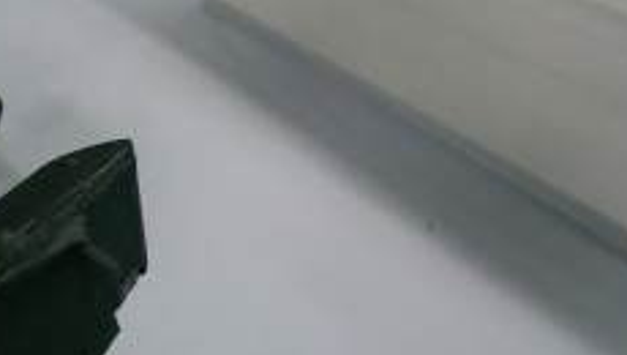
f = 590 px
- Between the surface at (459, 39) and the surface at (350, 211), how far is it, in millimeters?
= 119
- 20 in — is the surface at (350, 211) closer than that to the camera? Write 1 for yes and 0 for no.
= 1
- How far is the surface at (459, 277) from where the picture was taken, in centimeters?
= 24.9
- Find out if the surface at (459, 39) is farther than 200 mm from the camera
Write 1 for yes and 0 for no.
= 1
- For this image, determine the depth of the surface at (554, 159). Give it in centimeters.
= 25.8
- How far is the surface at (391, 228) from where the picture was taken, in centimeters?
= 27.1
